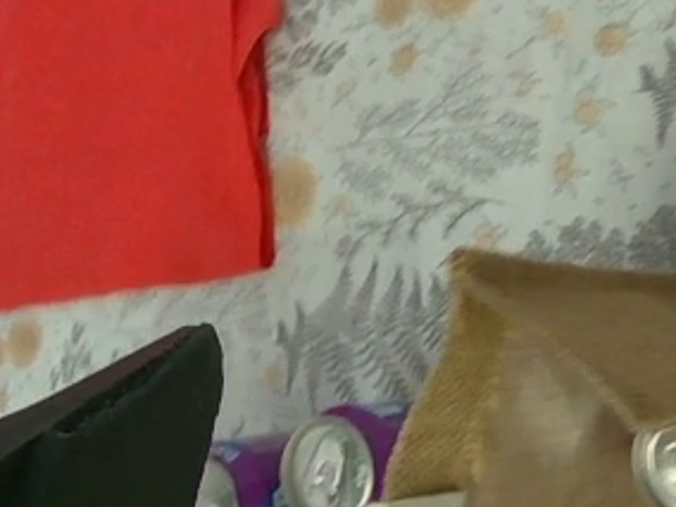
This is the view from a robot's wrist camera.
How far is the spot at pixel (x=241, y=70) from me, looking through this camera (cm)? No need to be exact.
Roughly 64 centimetres.

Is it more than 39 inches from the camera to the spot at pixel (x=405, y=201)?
No.

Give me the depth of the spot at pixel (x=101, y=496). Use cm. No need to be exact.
Roughly 11 centimetres.

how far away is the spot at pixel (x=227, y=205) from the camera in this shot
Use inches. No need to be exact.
Roughly 26 inches.

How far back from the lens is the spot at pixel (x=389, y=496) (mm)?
Roughly 268 millimetres.

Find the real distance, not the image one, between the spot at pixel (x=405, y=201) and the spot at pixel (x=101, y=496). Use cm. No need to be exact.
Roughly 47 centimetres.

